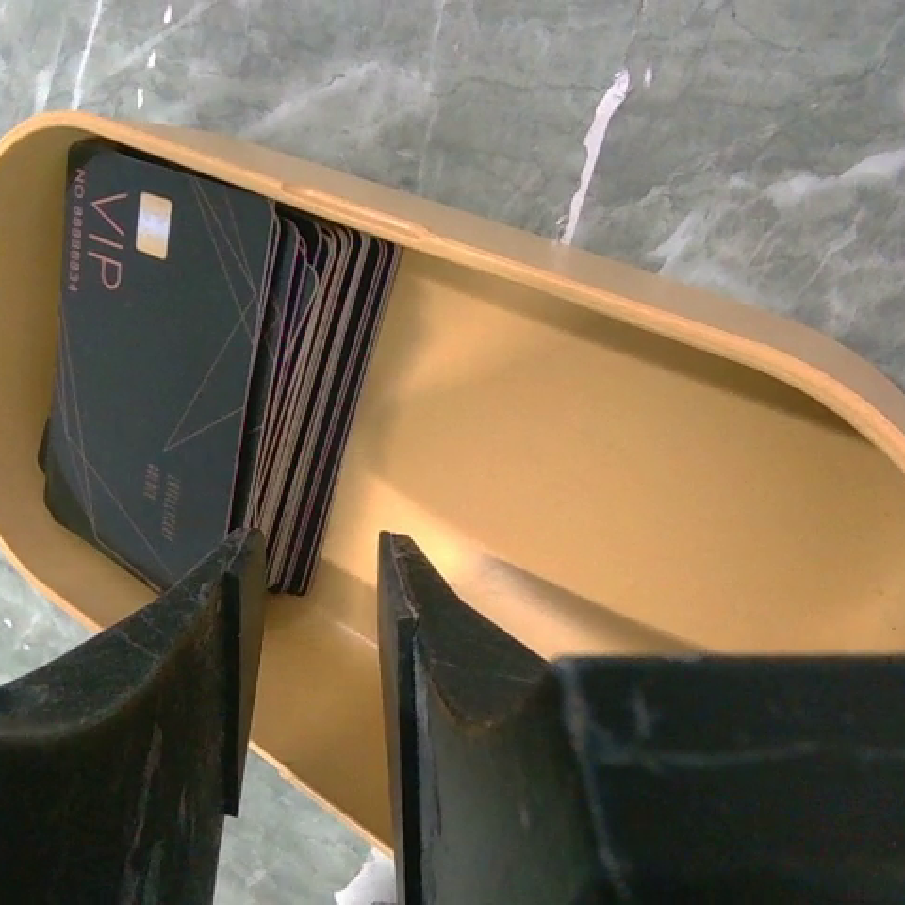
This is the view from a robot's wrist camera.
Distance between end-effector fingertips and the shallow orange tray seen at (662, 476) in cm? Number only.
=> 6.1
